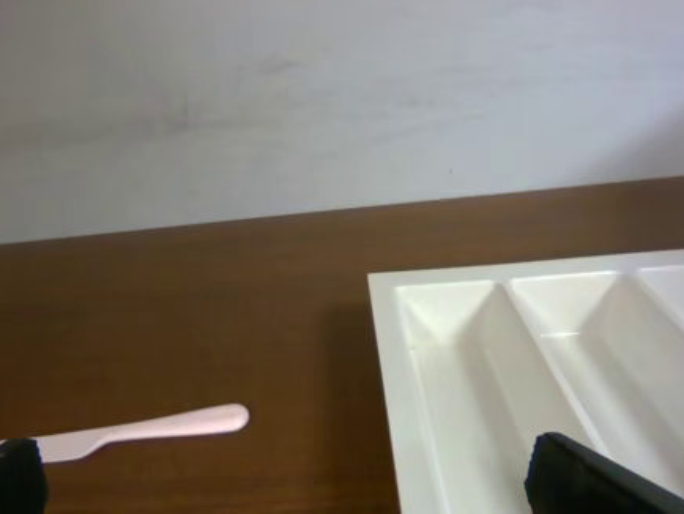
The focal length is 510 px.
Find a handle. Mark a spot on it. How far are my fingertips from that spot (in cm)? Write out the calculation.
Where the fingertips would meet: pixel (285, 463), depth ≈ 9.5 cm
Handle: pixel (216, 420), depth ≈ 33.2 cm
Ahead = object depth - fingertip depth = 33.2 - 9.5 = 23.7 cm
Right of the fingertips ≈ -4.7 cm
Down from the fingertips ≈ 5.6 cm
Total distance = √(ahead² + right² + down²) = √(23.7² + (-4.7)² + 5.6²) = 24.8 cm
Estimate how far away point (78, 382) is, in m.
0.383
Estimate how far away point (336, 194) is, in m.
0.598
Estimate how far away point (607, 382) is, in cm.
31.9
